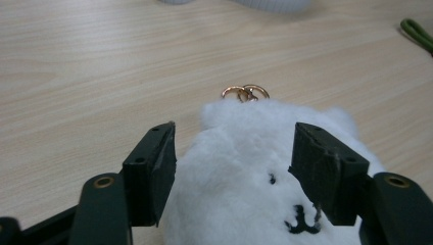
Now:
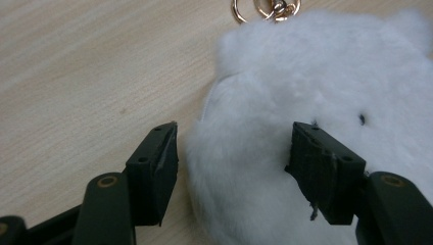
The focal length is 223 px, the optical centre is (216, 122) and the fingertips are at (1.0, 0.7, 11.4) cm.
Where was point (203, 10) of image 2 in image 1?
[200, 98]
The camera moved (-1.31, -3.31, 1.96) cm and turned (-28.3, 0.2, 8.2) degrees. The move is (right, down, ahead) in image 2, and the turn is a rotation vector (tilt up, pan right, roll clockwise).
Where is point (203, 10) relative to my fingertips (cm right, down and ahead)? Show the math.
In image 1: (200, 98)
Lens distortion: small
Without the rotation = (200, 98) rotated by (28.3, -0.2, -8.2) degrees = (183, -27)
Shift in y = -27 - 10 = -37 px
Pixels from centre = -27 - 122 = -149 px
Depth = (focal length × move down - pixels from centre × move ahead) / shift = (223 × (-3.31) - (-149) × 1.96) / (-37) = (-738.13 - (-292.04)) / (-37) = -446.09 / (-37) = 12.1 cm
Right of the camera = (x - centre x) × depth / focal length = (203 - 216) × 12.1 / 223 = -0.7 cm
Down from the camera = (y - centre y) × depth / focal length = (10 - 122) × 12.1 / 223 = -6.1 cm
From the fingertips = (right, down, depth) - fingertips = (-0.7, -6.1, 12.1) - (1.0, 0.7, 11.4) = (-1.7, -6.8, 0.7) cm
Between the fingers? no
